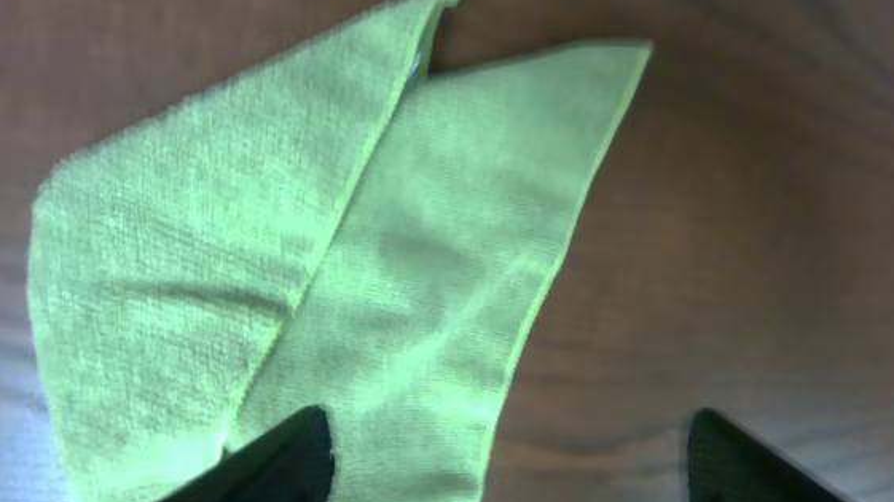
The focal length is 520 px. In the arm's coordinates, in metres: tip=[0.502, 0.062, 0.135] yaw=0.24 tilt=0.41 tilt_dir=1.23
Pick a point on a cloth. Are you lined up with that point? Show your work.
Cloth: at (301, 243)
Spot straight below the gripper: (432, 310)
Gap right in the image: about -0.052 m
Gap up in the image: about 0.031 m
Image right, in the arm's axes = (cos(yaw), sin(yaw)) = (cos(0.24), sin(0.24)) = (0.971, 0.238)
Image up, in the arm's axes = (-sin(yaw), cos(yaw)) = (-0.238, 0.971)
Move = gap right * image right + gap up * image up = -0.052 * (0.971, 0.238) + 0.031 * (-0.238, 0.971) = (-0.058, 0.018) m
New position = tip + move = (0.502, 0.062) + (-0.058, 0.018) = (0.444, 0.080) m
Length of the move = sqrt((-0.058)^2 + 0.018^2) = 0.061 m
Lined up (within 0.02 m)? 0.061 >= 0.02, so no
